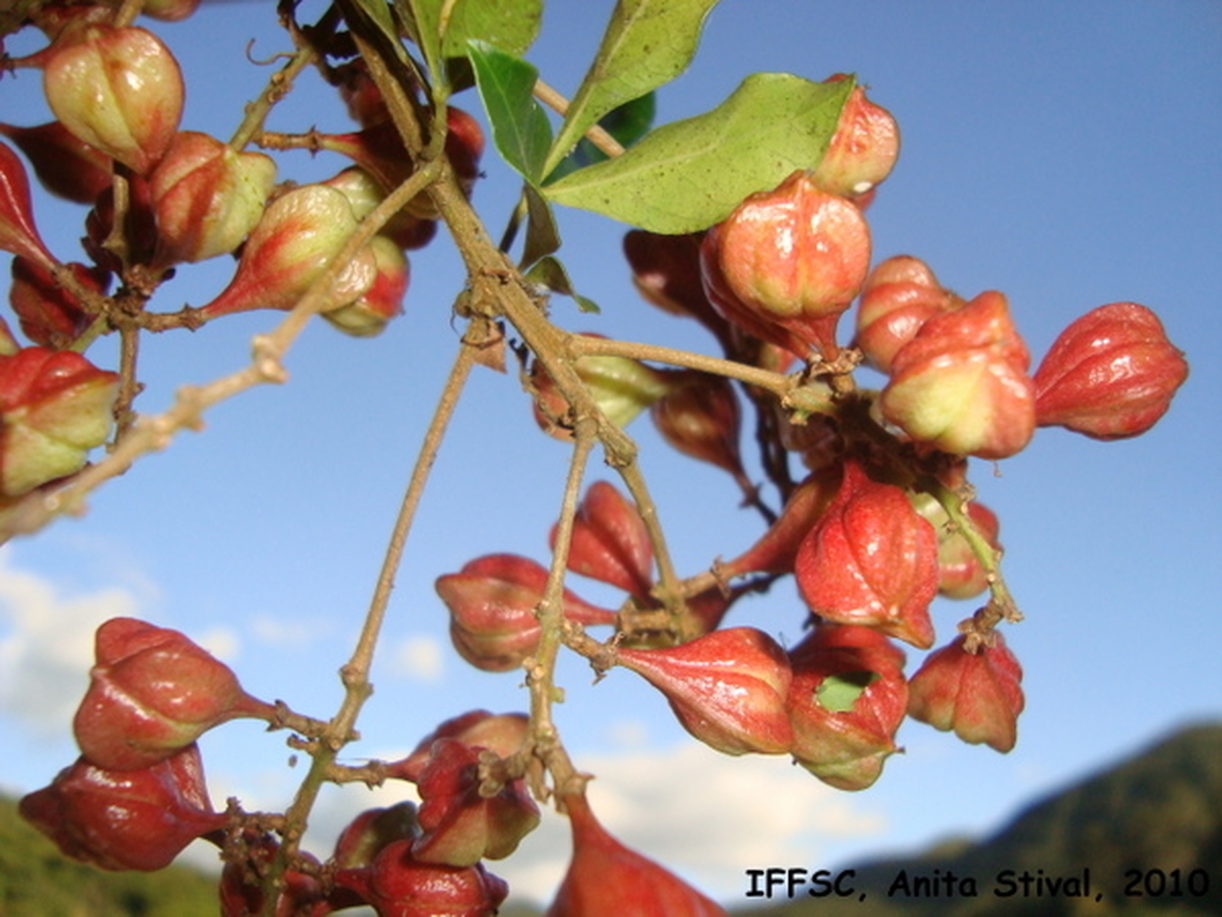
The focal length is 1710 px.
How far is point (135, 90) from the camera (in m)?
0.17
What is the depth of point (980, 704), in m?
0.18
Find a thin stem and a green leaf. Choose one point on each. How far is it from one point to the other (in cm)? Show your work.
Thin stem: pixel (369, 636), depth ≈ 16.7 cm
Green leaf: pixel (711, 155), depth ≈ 17.2 cm
Gap in the image plane ≈ 5.8 cm
Depth gap = 17.2 − 16.7 = 0.5 cm
Straight-line distance = √(gap in the image plane² + depth gap²) = √(5.8² + 0.5²) = 5.8 cm
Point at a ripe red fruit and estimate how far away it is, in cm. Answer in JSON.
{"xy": [125, 812], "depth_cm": 17.1}
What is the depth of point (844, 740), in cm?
17.4
